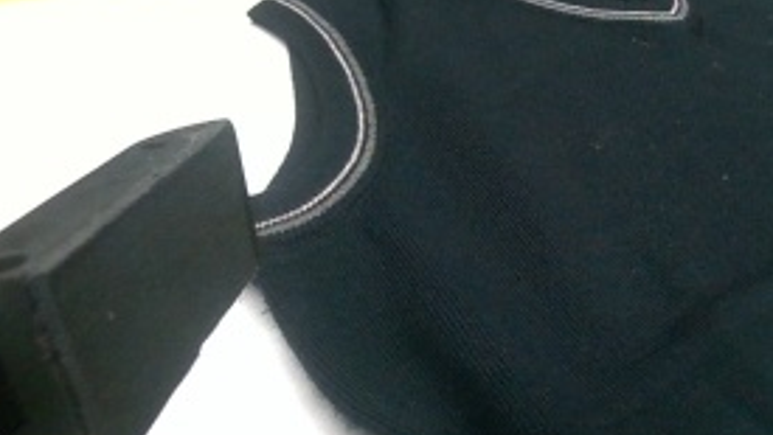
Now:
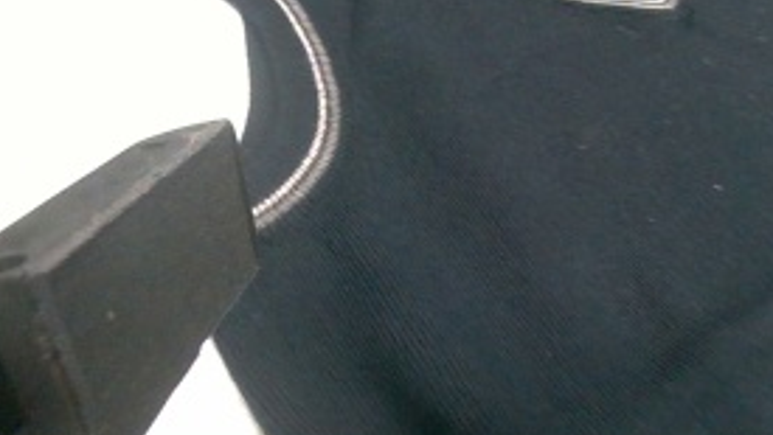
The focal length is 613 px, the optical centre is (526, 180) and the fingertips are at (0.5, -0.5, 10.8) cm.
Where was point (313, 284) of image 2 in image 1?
[355, 267]
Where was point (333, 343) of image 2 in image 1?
[373, 315]
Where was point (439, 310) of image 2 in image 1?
[468, 286]
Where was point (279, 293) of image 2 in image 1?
[326, 274]
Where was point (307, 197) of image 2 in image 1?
[349, 195]
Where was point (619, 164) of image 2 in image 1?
[633, 160]
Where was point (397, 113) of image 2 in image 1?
[427, 122]
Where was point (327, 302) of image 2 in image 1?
[369, 281]
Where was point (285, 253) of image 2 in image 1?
[330, 242]
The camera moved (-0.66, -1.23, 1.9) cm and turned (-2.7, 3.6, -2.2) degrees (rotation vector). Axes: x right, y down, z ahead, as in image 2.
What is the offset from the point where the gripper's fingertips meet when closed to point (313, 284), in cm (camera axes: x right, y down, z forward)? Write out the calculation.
Same point in image 1: (355, 267)
Lens distortion: small
With the camera's turn undone = (355, 267) rotated by (2.7, -3.6, 2.2) degrees = (311, 232)
Parallax in y = 232 - 284 = -52 px
Pixels from centre = 232 - 180 = 52 px
Depth = (focal length · move down - pixels from centre · move ahead) / parallax = (613 · (-1.23) - 52 · 1.9) / (-52) = (-753.99 - 98.8) / (-52) = -852.79 / (-52) = 16.4 cm
Right of the camera = (x - centre x) · depth / focal length = (313 - 526) · 16.4 / 613 = -5.7 cm
Down from the camera = (y - centre y) · depth / focal length = (284 - 180) · 16.4 / 613 = 2.8 cm
From the fingertips = (right, down, depth) - fingertips = (-5.7, 2.8, 16.4) - (0.5, -0.5, 10.8) = (-6.2, 3.3, 5.6) cm
Between the fingers? no
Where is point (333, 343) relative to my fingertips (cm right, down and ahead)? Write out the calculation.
Same point in image 1: (373, 315)
Lens distortion: small
With the camera's turn undone = (373, 315) rotated by (2.7, -3.6, 2.2) degrees = (328, 280)
Parallax in y = 280 - 343 = -63 px
Pixels from centre = 280 - 180 = 100 px
Depth = (focal length · move down - pixels from centre · move ahead) / parallax = (613 · (-1.23) - 100 · 1.9) / (-63) = (-753.99 - 190) / (-63) = -943.99 / (-63) = 15.0 cm
Right of the camera = (x - centre x) · depth / focal length = (333 - 526) · 15.0 / 613 = -4.7 cm
Down from the camera = (y - centre y) · depth / focal length = (343 - 180) · 15.0 / 613 = 4.0 cm
From the fingertips = (right, down, depth) - fingertips = (-4.7, 4.0, 15.0) - (0.5, -0.5, 10.8) = (-5.2, 4.5, 4.2) cm
Between the fingers? no
